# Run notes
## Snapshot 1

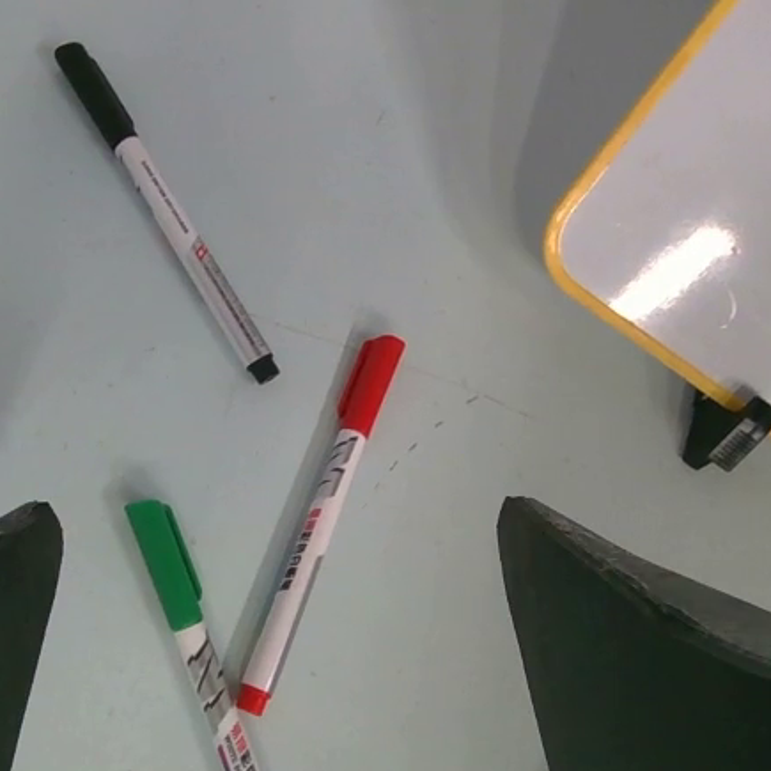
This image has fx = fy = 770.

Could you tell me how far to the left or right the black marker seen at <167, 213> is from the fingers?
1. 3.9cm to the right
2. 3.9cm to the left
2.

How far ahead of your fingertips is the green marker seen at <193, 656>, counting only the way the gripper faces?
1.4cm

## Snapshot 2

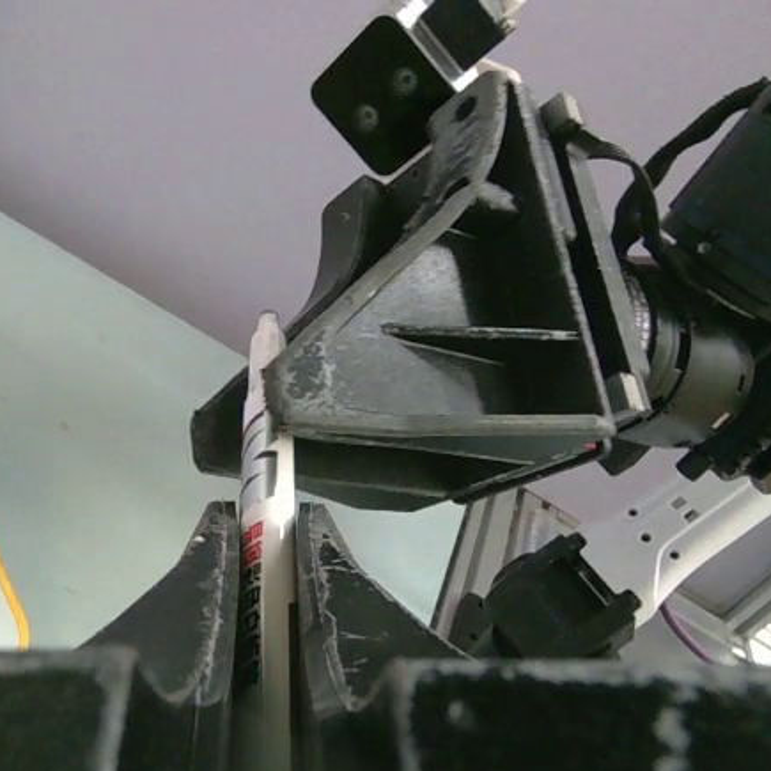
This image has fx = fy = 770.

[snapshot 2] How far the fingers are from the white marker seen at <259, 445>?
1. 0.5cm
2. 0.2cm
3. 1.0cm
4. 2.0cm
4.

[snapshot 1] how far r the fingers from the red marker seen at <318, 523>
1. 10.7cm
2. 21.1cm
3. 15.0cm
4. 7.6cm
1.

